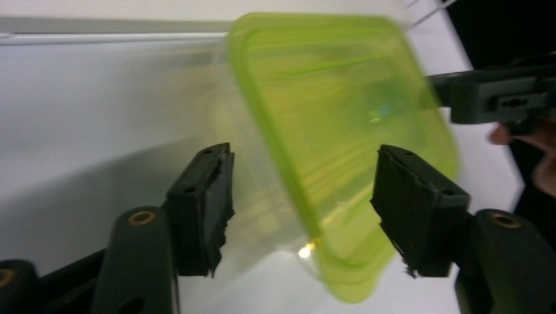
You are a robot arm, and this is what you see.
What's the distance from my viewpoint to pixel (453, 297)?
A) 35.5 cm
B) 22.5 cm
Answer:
B
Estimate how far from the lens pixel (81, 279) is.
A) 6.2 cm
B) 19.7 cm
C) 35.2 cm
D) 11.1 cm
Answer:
A
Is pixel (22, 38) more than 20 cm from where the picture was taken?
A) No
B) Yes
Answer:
A
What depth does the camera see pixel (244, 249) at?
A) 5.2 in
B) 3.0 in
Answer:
A
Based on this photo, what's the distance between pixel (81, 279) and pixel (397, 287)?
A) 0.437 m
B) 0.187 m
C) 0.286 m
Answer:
B
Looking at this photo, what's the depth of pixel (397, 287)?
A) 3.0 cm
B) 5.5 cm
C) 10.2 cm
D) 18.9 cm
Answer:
D
